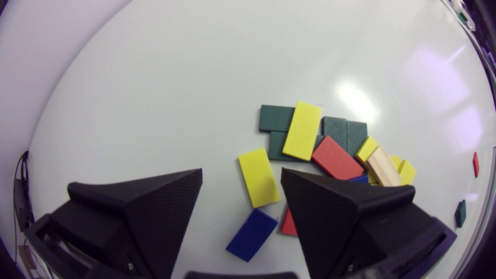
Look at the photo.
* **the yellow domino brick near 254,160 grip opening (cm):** 2.1
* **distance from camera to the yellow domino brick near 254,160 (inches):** 5.1
